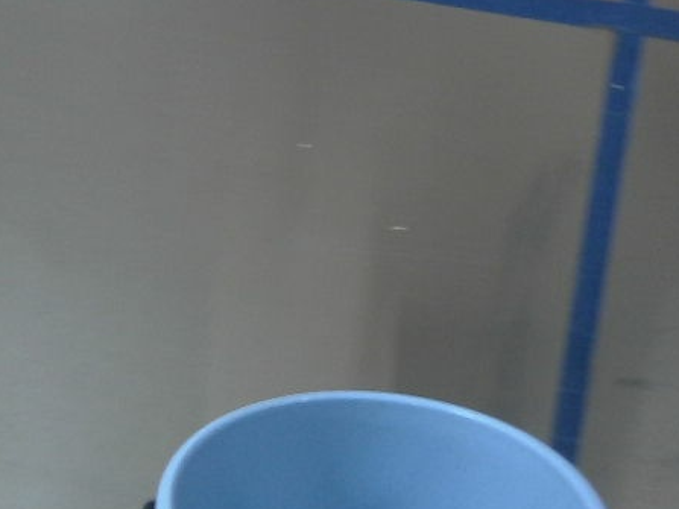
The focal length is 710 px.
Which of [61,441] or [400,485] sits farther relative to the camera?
[61,441]

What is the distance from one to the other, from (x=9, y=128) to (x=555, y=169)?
0.188 metres

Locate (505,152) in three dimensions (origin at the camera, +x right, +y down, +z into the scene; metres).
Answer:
(0.057, -0.035, 0.247)

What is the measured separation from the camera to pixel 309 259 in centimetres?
24.4

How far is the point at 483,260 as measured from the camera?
0.247m

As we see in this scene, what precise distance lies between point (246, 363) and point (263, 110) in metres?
0.088

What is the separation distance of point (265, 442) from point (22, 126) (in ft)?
0.486

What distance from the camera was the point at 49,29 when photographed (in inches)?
9.37

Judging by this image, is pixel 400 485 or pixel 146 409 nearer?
pixel 400 485

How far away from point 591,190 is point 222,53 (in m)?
0.136

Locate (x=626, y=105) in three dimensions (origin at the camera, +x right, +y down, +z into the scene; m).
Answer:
(0.099, -0.051, 0.249)

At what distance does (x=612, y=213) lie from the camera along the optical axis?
0.816 ft

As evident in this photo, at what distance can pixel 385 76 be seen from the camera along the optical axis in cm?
24.4

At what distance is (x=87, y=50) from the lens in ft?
0.783

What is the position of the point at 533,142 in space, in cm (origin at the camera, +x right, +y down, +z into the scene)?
(6.7, -3.9, 24.7)

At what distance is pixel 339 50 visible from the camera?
0.798 feet

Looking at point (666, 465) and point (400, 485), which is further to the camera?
point (666, 465)

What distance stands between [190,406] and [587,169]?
6.30 inches

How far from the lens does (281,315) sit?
0.243 meters

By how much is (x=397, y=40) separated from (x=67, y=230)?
0.131m

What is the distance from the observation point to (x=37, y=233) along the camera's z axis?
0.783 ft
